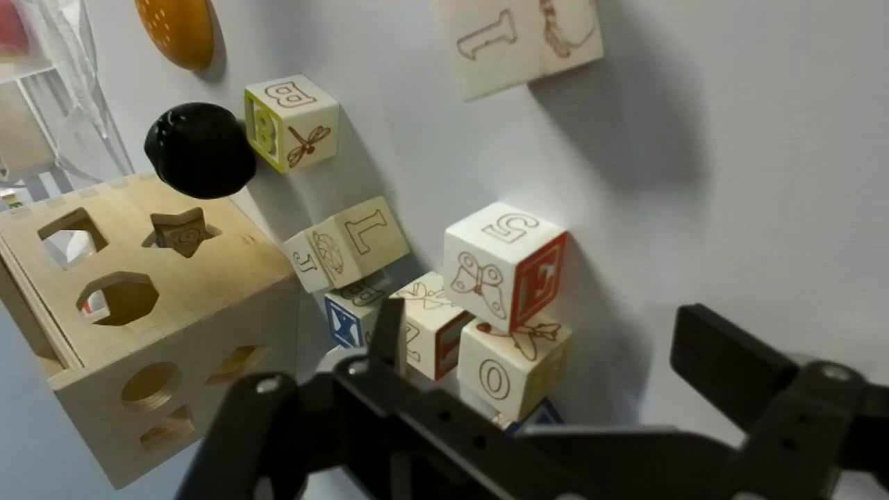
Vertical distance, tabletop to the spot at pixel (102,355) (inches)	5
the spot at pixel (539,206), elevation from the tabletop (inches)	0
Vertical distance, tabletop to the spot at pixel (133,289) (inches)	3
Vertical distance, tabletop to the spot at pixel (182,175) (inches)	2
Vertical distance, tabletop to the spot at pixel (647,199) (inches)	0
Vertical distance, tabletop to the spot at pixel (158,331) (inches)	4
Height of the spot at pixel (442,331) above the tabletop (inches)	1
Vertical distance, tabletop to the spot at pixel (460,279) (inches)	1
